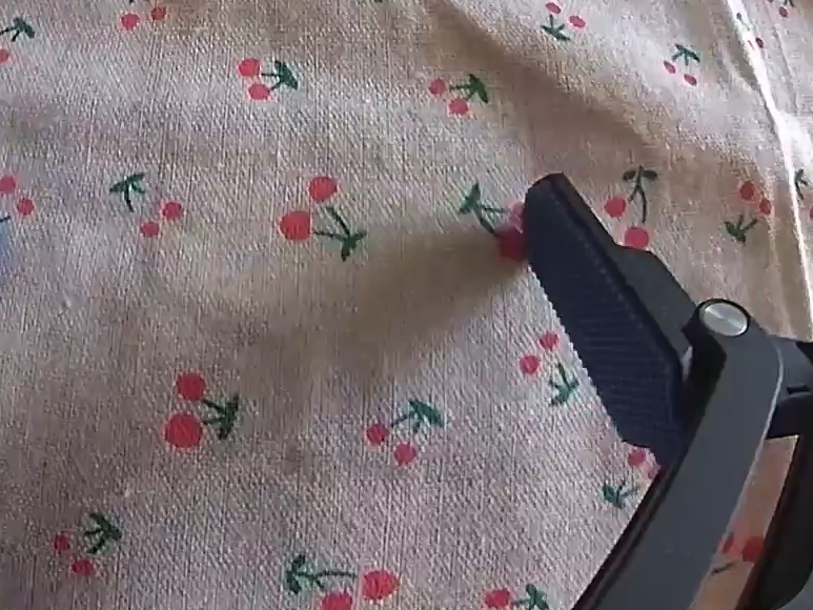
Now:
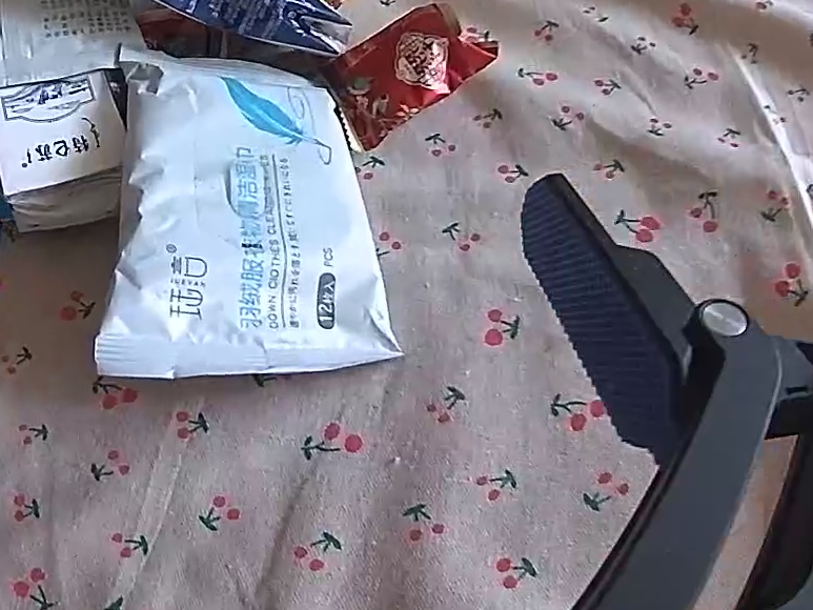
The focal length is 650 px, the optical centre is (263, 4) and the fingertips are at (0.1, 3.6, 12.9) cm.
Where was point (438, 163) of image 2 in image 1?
[127, 41]
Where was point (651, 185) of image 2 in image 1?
[539, 141]
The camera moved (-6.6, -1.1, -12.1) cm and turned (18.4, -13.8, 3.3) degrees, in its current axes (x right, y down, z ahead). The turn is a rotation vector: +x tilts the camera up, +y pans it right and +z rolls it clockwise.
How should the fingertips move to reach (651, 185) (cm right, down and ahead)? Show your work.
Same point in image 1: (539, 141)
Lens distortion: too large to triangulate
Depth by eye: about 21.1 cm
Right of the camera: about 15.0 cm
Down from the camera: about 7.0 cm
From the fingertips = (right, down, depth) - fingertips = (15.0, 7.0, 21.1) - (0.1, 3.6, 12.9) = (14.9, 3.4, 8.2) cm
Would the fingertips close on that exact spot? no
